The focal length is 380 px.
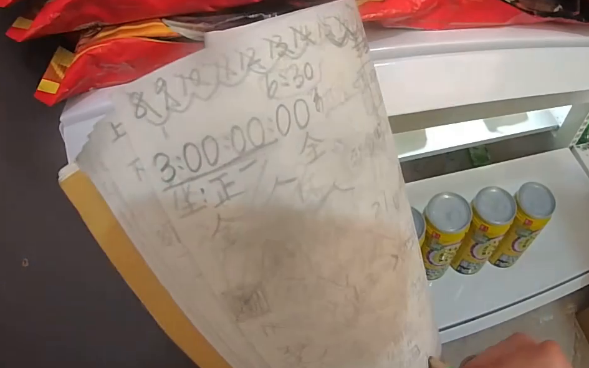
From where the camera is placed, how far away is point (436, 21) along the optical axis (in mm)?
191

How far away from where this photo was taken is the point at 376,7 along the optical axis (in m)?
0.17

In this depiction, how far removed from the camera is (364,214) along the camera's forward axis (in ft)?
0.40

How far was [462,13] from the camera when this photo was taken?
0.610ft

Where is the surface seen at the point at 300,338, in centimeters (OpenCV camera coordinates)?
(0.1, 5.4, 12.7)

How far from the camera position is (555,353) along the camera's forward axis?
116 millimetres

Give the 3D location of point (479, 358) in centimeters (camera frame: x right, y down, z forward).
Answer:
(8.0, 8.1, 14.5)

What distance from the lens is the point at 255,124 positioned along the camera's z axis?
0.10m

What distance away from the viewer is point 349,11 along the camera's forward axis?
0.11m

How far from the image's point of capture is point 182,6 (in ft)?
0.56

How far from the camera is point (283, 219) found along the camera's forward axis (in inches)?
4.30
